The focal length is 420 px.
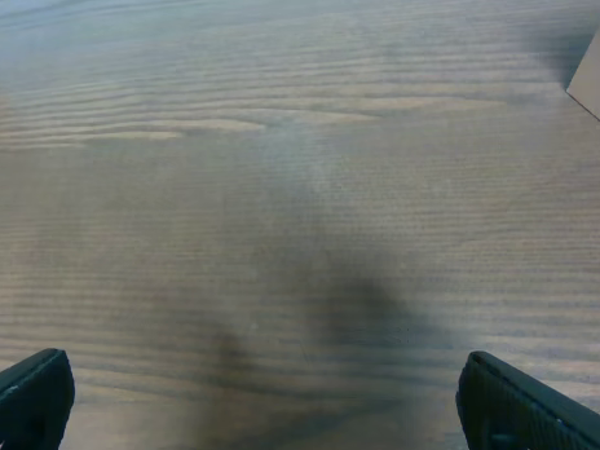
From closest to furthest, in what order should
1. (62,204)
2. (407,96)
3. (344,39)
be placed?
(62,204)
(407,96)
(344,39)

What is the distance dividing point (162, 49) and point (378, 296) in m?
0.29

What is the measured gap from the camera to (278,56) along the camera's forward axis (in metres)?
0.34

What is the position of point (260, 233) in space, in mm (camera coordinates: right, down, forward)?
(-23, 5, 243)

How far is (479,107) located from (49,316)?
0.29m

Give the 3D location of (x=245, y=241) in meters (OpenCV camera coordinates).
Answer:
(-0.032, 0.009, 0.241)

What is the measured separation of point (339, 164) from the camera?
0.880 feet

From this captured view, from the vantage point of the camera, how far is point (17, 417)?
0.07m

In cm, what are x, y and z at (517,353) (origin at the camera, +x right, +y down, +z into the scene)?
(9.6, 5.7, 19.5)

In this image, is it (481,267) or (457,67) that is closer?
(481,267)

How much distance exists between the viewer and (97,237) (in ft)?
0.82

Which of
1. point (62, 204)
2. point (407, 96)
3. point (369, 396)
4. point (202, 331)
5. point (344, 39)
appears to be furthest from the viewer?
point (344, 39)

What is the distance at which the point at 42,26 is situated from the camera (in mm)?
417

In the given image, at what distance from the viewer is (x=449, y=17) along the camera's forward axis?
0.35 meters

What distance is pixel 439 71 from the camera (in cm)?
31.2

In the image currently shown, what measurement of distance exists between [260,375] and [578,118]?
247 mm

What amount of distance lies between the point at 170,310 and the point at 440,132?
19.9 centimetres

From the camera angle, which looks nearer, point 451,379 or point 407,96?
point 451,379

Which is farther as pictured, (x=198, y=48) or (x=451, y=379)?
(x=198, y=48)

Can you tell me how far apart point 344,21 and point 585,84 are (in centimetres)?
18.6

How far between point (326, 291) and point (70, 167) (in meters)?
0.21

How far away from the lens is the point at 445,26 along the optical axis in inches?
13.50

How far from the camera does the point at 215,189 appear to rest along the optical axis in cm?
26.6
